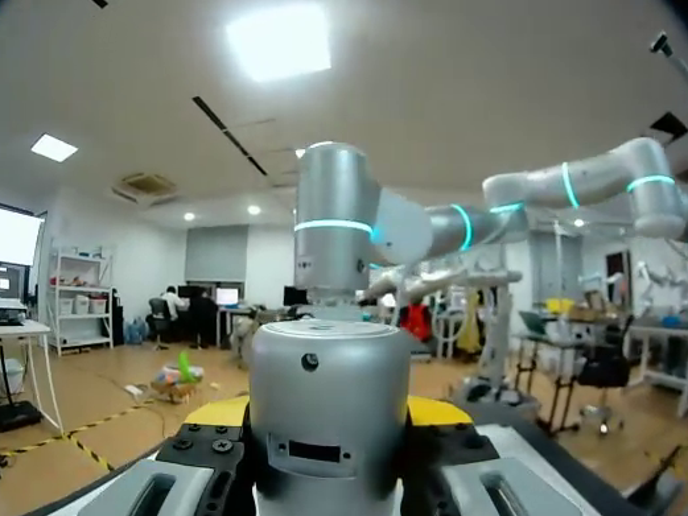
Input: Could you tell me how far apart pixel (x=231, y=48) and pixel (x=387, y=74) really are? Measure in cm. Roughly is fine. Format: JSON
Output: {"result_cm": 116}
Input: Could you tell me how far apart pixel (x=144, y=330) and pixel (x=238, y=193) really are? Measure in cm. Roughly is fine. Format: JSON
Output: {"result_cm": 306}
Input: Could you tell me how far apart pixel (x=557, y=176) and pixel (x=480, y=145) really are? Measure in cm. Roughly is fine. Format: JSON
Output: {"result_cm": 265}
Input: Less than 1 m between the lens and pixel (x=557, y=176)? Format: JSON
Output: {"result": true}
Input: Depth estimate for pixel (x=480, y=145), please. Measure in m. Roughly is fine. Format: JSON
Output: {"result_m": 2.64}
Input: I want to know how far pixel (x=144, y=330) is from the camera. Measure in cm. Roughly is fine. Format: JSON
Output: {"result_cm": 405}
